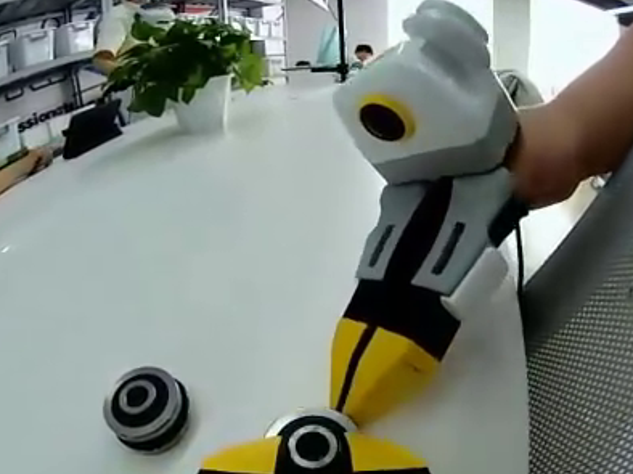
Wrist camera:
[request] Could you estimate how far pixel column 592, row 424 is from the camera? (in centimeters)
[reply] 11.1 centimeters.
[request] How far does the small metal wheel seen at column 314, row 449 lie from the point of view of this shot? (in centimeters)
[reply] 10.6 centimeters.
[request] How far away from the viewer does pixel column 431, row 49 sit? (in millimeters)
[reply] 127 millimeters.
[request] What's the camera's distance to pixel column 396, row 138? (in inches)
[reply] 6.0 inches.
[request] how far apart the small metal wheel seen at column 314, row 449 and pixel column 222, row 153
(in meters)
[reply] 0.515 meters.
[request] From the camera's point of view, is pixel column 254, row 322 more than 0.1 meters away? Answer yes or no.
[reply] Yes.
